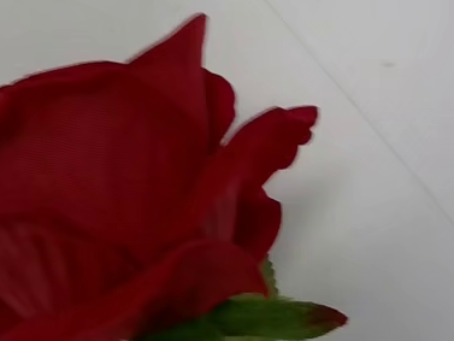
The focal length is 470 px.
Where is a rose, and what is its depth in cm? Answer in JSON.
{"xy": [75, 211], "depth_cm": 8.4}
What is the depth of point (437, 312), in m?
0.161
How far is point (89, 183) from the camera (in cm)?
8.3
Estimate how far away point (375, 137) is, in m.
0.166
